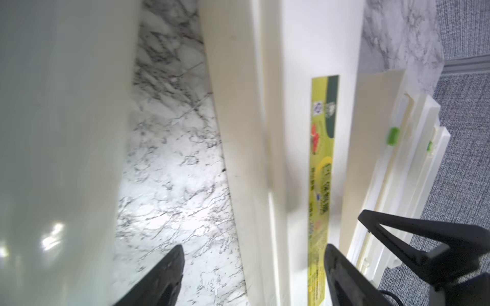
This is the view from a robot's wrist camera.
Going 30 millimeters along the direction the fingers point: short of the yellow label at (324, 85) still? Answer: Yes.
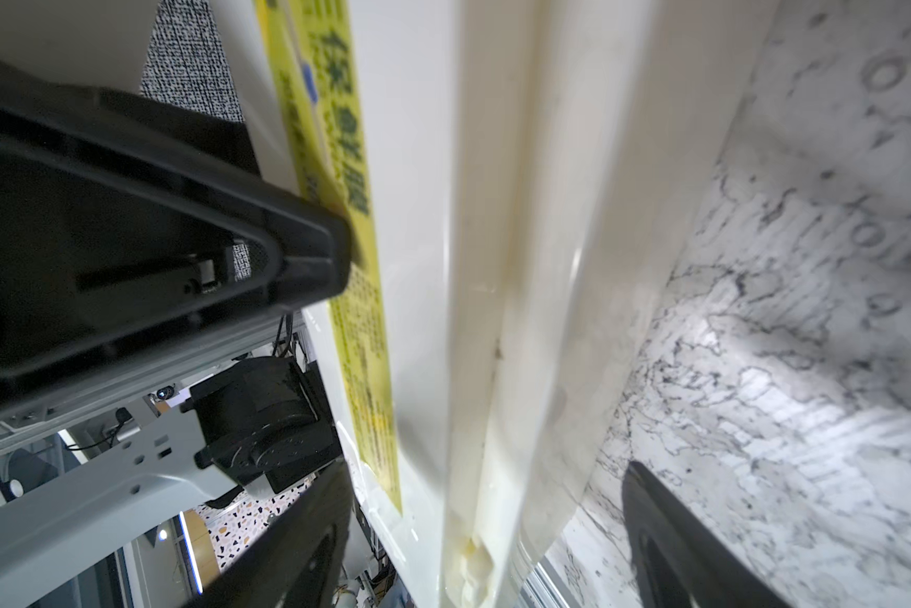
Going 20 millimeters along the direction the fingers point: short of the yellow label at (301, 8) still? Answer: No.
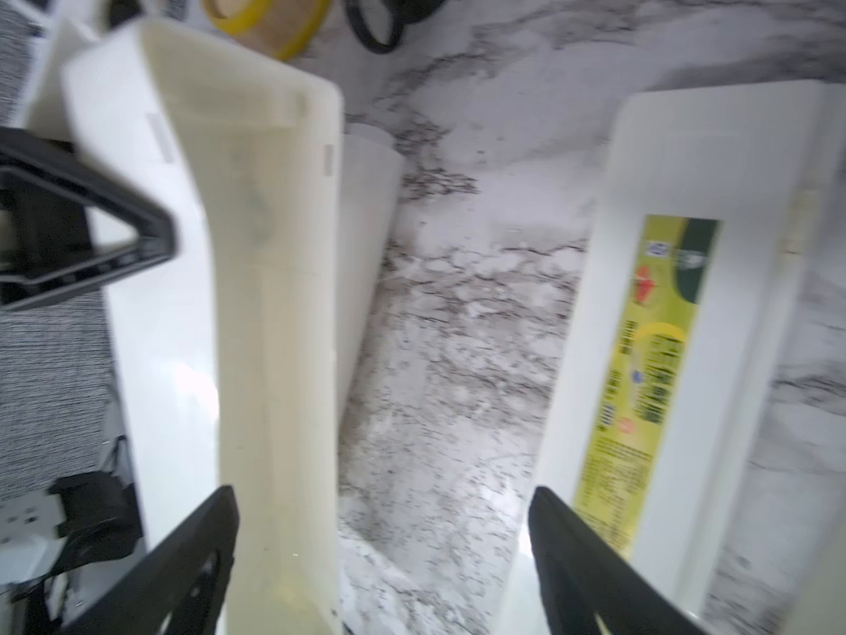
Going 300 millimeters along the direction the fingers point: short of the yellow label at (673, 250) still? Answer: No.
